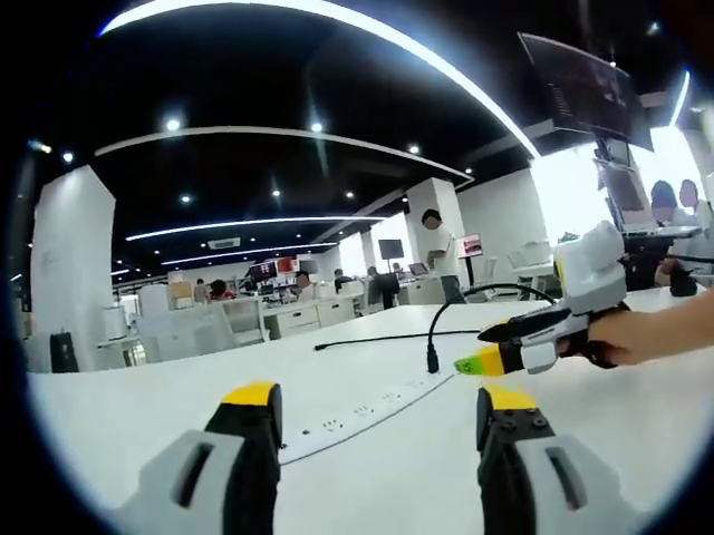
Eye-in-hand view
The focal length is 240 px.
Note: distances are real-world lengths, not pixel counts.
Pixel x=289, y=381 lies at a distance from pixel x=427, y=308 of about 645 millimeters.
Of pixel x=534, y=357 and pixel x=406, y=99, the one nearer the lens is pixel x=534, y=357.
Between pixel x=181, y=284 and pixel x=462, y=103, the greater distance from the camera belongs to pixel x=462, y=103.
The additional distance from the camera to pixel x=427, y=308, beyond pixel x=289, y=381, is 531 millimeters.
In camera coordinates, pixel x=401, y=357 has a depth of 423 millimeters.
